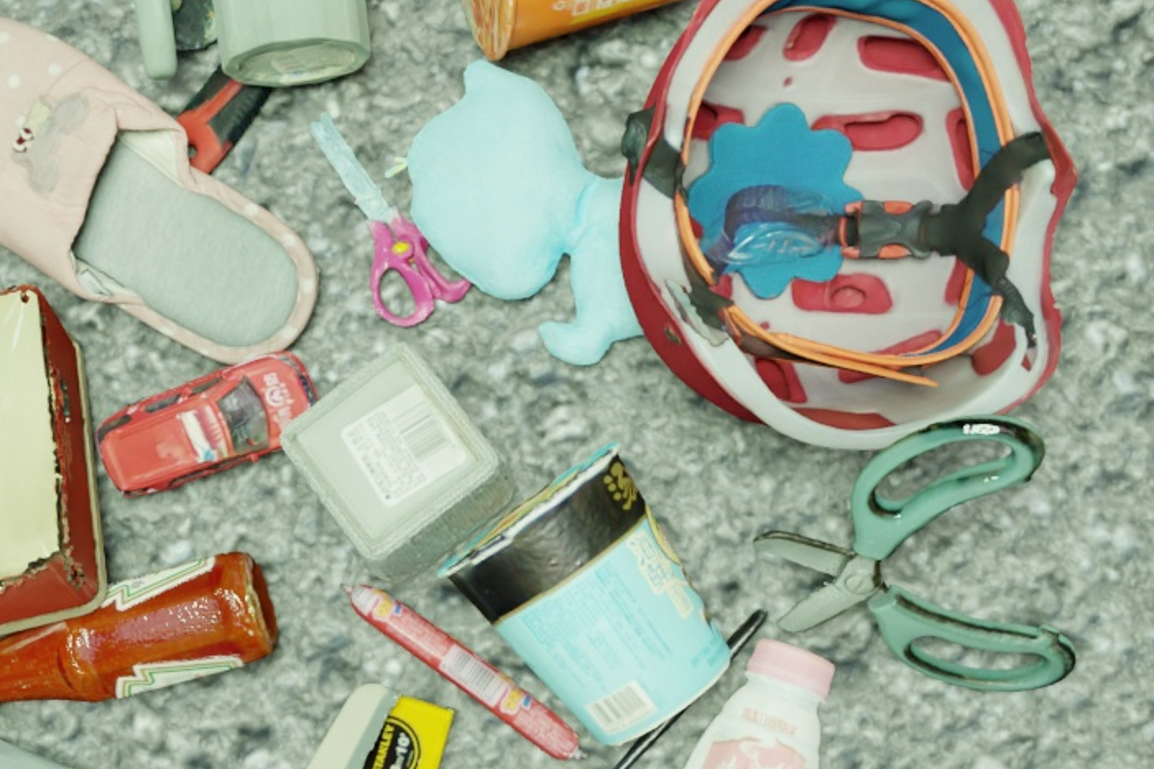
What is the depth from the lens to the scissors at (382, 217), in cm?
81.9
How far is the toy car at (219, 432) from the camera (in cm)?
78.5
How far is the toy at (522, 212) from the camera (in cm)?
79.2
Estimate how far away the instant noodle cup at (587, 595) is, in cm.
74.2
